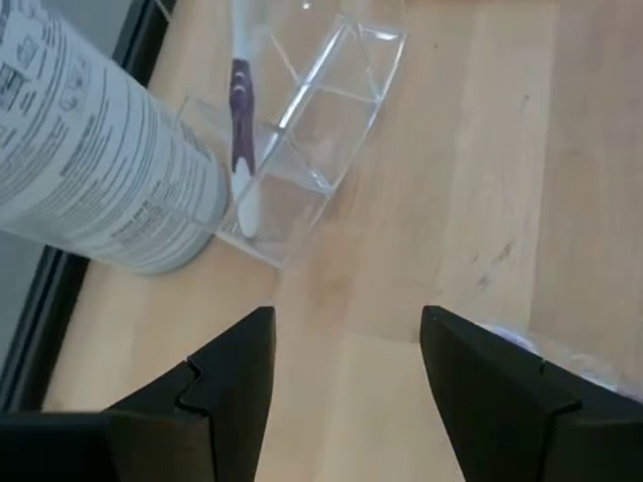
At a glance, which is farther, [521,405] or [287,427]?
[287,427]

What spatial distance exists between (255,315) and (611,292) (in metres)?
0.191

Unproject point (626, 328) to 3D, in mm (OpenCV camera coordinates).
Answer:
(142, 41, 206)

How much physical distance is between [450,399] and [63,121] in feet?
0.592

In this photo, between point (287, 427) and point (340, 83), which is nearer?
point (287, 427)

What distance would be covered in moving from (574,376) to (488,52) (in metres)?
0.250

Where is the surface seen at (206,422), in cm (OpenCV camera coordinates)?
(-1.5, 2.4, 5.7)

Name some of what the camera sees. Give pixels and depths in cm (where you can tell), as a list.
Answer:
- white-lidded jar (36, 134): 16.9 cm
- clear plastic cup (316, 122)
- purple-handled toothbrush (243, 134): 21.1 cm

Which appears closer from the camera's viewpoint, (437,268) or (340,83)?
(437,268)

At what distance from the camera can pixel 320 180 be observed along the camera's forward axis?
280mm

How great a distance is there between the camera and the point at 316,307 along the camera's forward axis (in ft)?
0.842

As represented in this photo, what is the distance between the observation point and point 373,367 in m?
0.237

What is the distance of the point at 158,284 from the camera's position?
29.8 cm

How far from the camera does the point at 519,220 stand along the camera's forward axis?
0.771 feet

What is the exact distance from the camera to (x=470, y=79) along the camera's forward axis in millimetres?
267

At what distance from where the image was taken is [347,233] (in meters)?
0.264

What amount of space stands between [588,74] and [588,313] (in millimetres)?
134

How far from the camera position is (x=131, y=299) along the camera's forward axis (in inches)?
11.88
